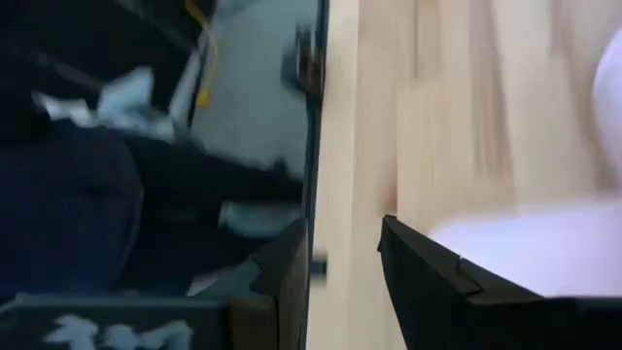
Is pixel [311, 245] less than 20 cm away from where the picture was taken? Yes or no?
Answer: No
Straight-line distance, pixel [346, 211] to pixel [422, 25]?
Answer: ~20.5 cm
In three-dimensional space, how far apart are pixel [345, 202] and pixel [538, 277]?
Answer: ~17.7 cm
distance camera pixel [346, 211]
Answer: ~32.6 cm
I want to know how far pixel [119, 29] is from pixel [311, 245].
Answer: ~231.4 cm
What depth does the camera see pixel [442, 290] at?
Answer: ~6.4 cm
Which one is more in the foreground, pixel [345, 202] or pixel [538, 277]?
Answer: Pixel [538, 277]
